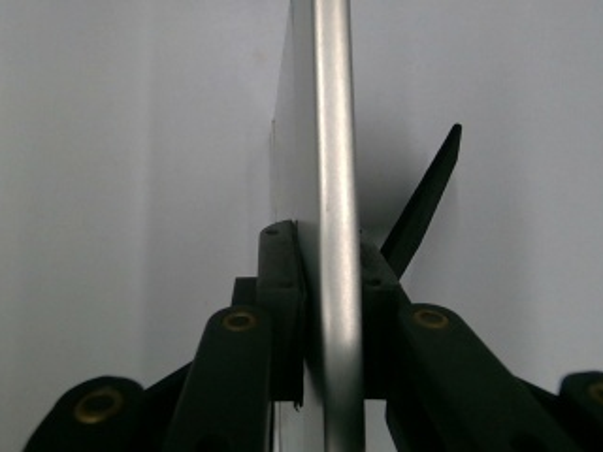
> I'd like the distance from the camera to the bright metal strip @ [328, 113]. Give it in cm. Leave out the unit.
7.3
